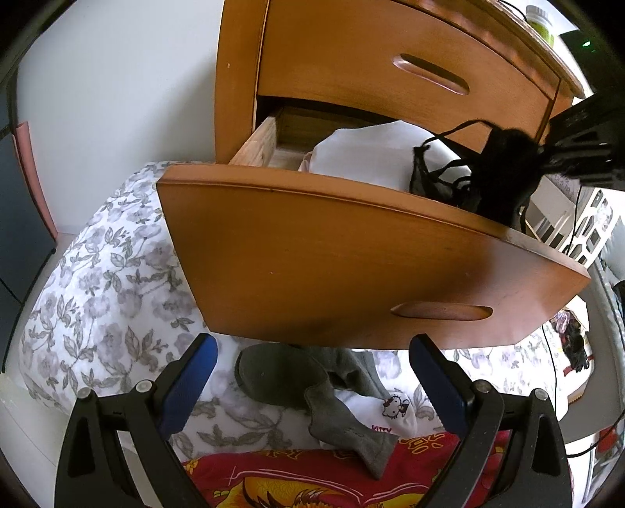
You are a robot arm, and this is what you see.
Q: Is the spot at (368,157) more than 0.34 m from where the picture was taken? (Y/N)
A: N
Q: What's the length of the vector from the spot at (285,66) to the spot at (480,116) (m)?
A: 0.240
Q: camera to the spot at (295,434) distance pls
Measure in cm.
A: 24.4
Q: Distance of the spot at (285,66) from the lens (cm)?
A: 18.6
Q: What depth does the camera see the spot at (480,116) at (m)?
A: 0.197
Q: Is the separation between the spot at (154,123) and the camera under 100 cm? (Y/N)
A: Y
